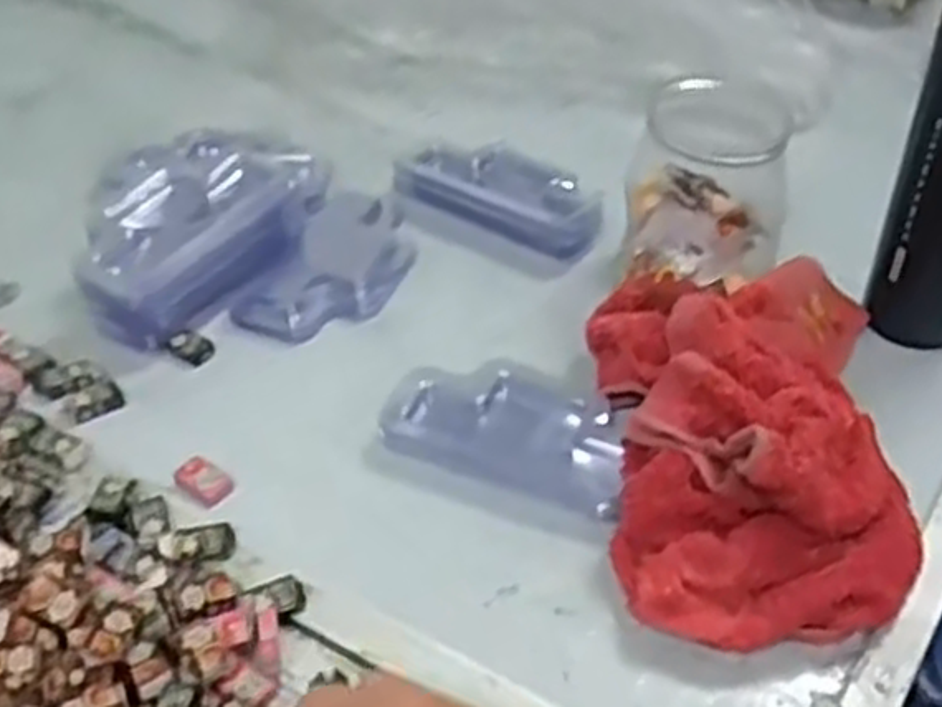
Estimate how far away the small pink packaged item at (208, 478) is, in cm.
56.2
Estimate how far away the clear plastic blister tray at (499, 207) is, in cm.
73.0
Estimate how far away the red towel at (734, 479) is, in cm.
58.6
